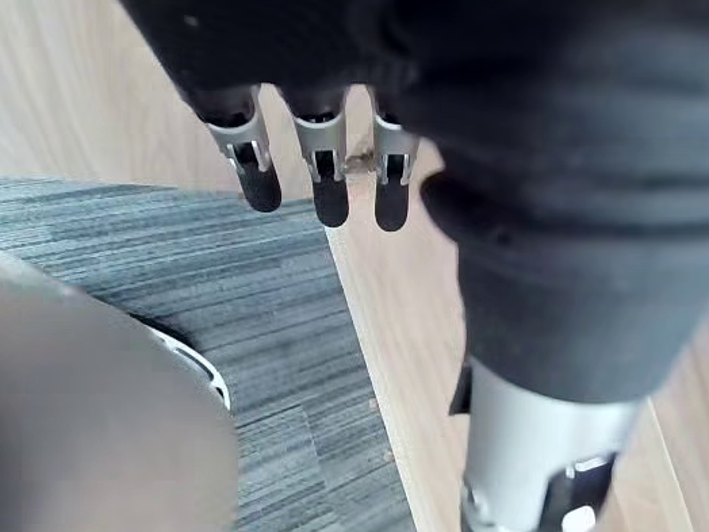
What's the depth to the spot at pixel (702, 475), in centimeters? 22.9 centimetres
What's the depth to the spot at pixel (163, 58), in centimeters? 7.8 centimetres
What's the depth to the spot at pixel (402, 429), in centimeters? 58.8 centimetres
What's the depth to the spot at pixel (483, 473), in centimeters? 6.1 centimetres
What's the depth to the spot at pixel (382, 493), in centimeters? 61.3 centimetres
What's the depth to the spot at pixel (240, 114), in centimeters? 12.3 centimetres
